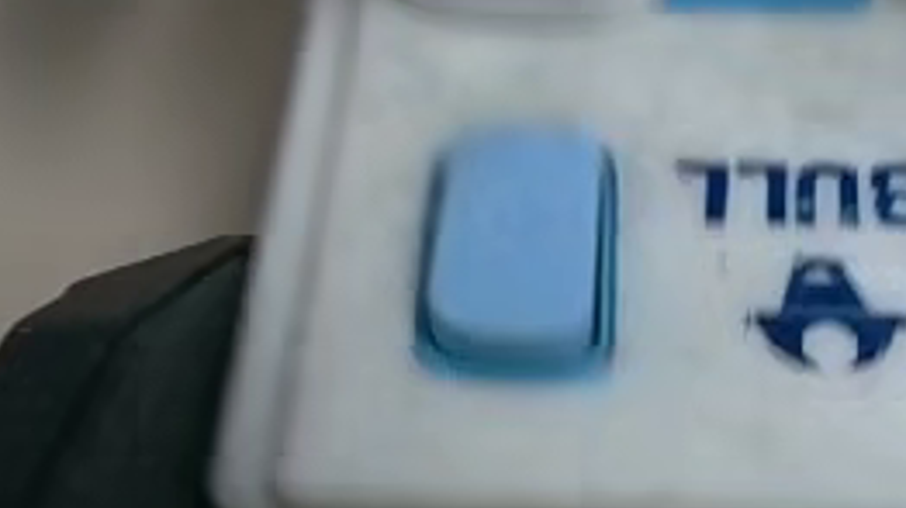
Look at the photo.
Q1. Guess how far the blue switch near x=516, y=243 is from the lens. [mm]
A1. ~89 mm

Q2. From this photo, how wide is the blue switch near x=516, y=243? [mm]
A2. ~12 mm

